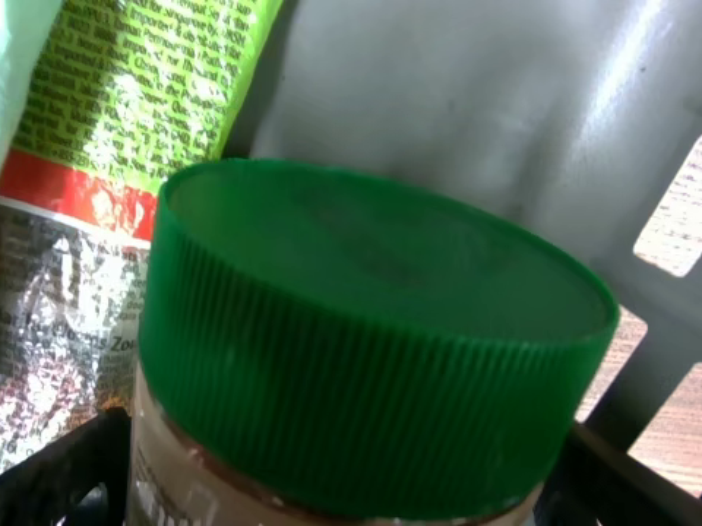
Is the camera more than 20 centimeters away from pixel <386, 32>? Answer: No
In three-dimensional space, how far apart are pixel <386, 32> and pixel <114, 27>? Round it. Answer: I get 5 centimeters.
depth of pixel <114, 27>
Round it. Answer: It's roughly 8 centimeters from the lens.
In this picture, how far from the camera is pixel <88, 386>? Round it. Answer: Somewhere near 9 centimeters.
